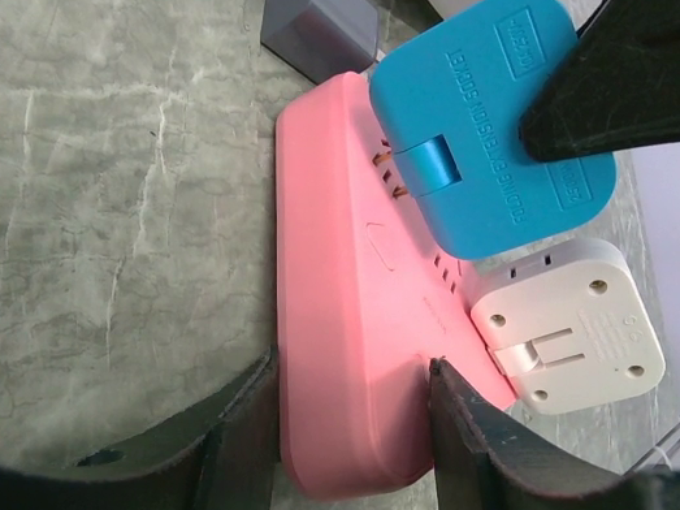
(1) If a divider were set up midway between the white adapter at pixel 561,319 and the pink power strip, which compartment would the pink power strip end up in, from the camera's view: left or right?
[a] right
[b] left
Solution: b
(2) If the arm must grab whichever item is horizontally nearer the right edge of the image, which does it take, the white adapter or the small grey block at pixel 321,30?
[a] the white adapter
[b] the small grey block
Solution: a
